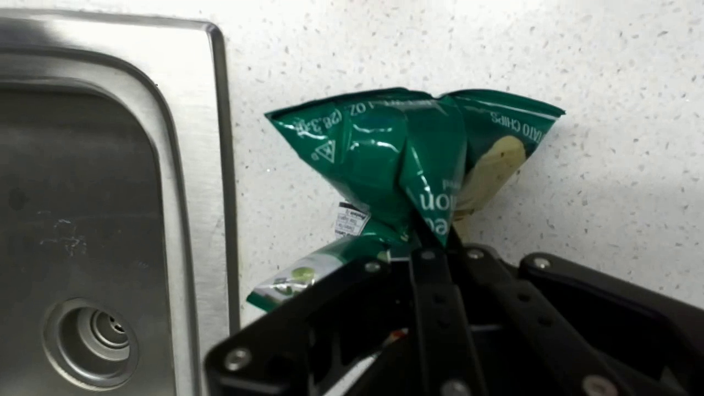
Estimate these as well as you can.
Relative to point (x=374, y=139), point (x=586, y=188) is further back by 8.7 centimetres.
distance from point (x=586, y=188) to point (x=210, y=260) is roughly 22.8 centimetres
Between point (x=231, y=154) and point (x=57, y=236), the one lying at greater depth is point (x=57, y=236).
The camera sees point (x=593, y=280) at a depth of 10.9 centimetres.
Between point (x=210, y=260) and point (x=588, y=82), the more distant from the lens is point (x=210, y=260).
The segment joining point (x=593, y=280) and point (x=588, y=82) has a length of 14.4 centimetres.
